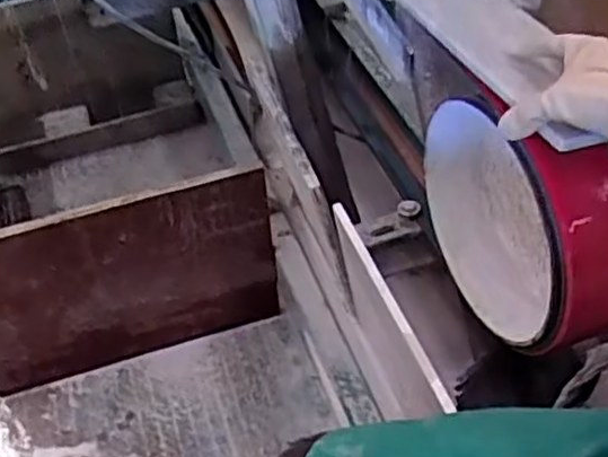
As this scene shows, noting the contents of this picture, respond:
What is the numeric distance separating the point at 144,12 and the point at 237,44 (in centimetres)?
42.7

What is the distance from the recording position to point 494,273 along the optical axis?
0.898 meters

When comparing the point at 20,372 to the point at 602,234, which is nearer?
the point at 602,234

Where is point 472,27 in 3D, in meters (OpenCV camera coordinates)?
(0.169, -0.202, 0.748)

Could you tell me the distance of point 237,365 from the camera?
4.633 ft

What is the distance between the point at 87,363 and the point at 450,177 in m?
0.856

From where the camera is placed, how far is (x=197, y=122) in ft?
6.085

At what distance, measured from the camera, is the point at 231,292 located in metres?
1.389

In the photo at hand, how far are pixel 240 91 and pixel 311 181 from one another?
767 millimetres

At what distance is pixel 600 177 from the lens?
69.6 cm

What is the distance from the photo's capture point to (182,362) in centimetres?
140.2

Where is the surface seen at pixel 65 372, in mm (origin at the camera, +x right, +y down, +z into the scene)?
(-463, 281, 1406)

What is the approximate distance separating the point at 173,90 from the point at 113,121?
0.576ft

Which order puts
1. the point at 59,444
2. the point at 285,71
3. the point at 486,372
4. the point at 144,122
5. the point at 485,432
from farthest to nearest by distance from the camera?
the point at 144,122, the point at 59,444, the point at 285,71, the point at 486,372, the point at 485,432

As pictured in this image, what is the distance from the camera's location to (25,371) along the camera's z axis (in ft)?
4.487

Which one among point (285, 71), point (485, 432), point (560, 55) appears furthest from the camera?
point (285, 71)

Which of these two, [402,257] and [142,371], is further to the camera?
[142,371]

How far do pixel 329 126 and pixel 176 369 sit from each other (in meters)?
0.546

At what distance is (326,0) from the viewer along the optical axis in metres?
1.953

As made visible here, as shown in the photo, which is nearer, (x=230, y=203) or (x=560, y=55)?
(x=560, y=55)

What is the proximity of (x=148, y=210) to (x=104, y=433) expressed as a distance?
44.3 cm

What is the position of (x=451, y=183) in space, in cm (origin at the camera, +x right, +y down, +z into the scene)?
(17.3, -5.3, 87.2)

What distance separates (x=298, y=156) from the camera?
915 millimetres
